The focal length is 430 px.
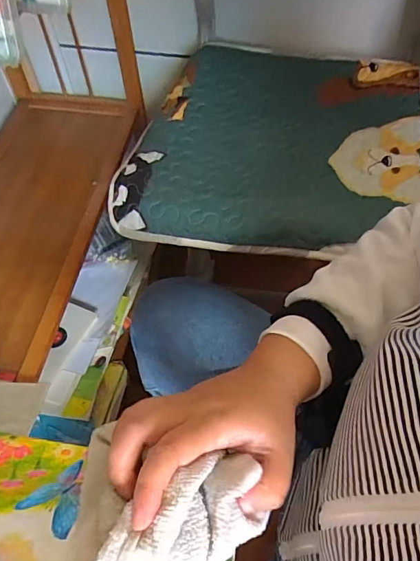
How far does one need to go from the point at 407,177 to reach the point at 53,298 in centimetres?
50.7

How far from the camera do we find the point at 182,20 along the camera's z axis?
811mm

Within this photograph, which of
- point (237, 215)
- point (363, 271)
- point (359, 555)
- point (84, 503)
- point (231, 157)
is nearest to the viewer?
point (359, 555)

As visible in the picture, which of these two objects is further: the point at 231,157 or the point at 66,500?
the point at 231,157

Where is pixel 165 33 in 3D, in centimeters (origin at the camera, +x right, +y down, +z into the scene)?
(-7.5, -42.2, 81.4)

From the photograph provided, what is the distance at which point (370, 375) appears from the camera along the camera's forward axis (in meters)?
0.254

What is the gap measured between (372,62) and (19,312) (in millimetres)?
648

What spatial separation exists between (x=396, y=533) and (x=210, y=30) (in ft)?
2.549

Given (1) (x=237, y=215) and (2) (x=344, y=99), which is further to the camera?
(2) (x=344, y=99)

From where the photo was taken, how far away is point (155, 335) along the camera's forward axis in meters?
0.555

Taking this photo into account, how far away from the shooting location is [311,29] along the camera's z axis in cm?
75.0

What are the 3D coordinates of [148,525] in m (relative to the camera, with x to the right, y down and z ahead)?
(-0.032, 0.131, 0.218)

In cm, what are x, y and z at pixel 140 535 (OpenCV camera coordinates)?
(-3.6, 13.5, 21.7)

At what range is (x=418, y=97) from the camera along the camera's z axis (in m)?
0.642

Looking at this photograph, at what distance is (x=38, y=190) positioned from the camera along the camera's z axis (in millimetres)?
775

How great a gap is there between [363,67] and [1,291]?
64.4cm

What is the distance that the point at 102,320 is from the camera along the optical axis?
884 mm

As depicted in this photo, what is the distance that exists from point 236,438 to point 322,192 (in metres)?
0.400

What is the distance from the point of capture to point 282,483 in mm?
250

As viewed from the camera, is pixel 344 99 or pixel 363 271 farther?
pixel 344 99

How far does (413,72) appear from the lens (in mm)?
673

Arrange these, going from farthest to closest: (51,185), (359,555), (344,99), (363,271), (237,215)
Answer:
(51,185)
(344,99)
(237,215)
(363,271)
(359,555)

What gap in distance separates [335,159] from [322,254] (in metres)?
0.167
